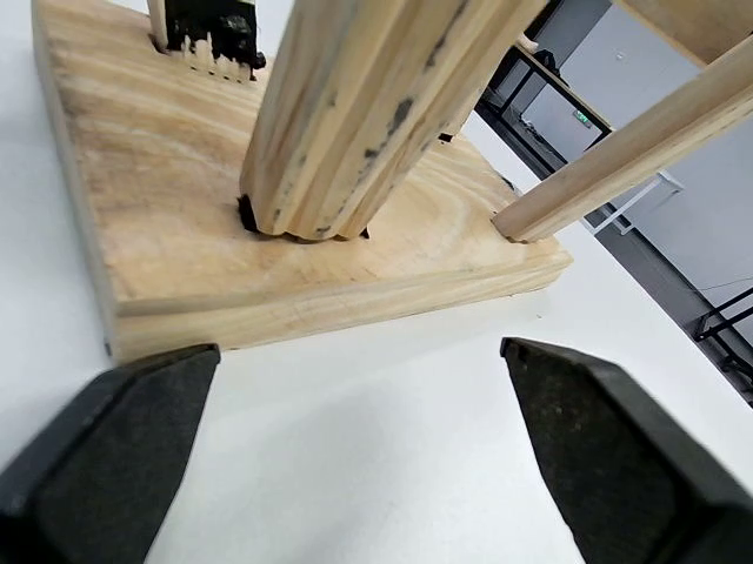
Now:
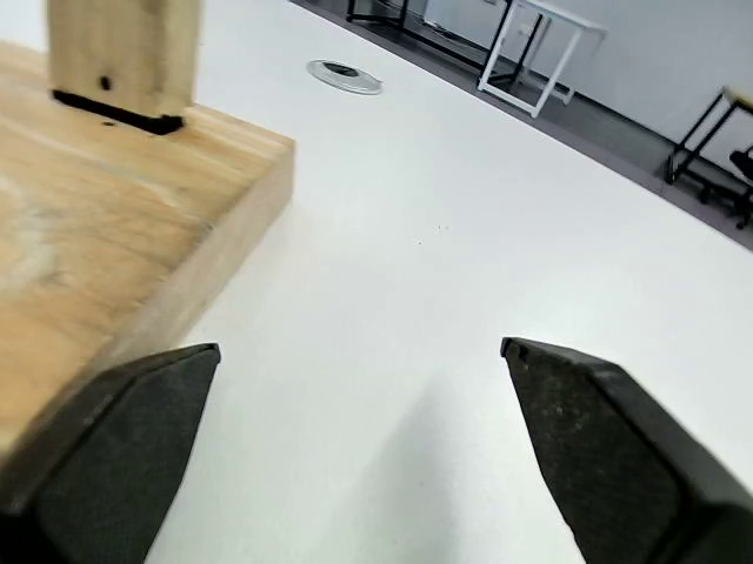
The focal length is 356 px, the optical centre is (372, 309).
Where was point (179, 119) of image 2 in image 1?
moved
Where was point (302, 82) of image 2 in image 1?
hidden
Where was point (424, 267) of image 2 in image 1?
hidden
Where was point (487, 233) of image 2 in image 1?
hidden
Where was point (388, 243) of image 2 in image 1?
hidden
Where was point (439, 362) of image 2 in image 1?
hidden
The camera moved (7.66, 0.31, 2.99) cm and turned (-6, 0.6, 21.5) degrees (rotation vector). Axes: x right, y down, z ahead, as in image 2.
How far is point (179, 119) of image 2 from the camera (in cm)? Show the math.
Match in image 1: it moved, so can't triangulate
Depth by eye: about 14.1 cm
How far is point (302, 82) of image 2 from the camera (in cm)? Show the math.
Match in image 1: hidden, so can't triangulate
Depth by eye: about 27.9 cm
